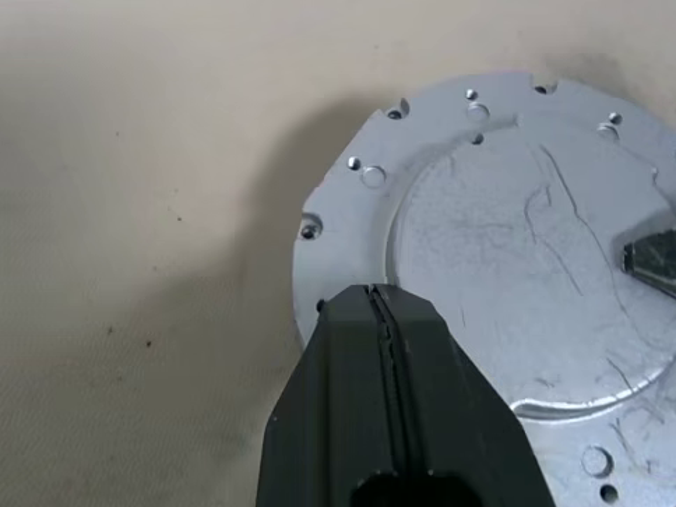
**Question:** Is the surface at (267, 471) or is the lid at pixel (534, 284) the farther one from the camera? Tell me briefly.
**Answer:** Farther: the lid at pixel (534, 284)

**Question:** Estimate the distance from the camera to the surface at (386, 395). Tell me briefly.
**Answer:** 6.5 centimeters, roughly.

**Question:** From where this photo was taken, how far away is the surface at (362, 102)? Tell me briefly.
**Answer:** The depth is 15.5 centimeters.

**Question:** How far back from the lens is the surface at (419, 330)? Tell me briefly.
**Answer:** Looks like 7.4 centimeters.

**Question:** Compute the depth of the surface at (347, 259) in camera coordinates. Tell me briefly.
**Answer:** Around 10.7 centimeters.

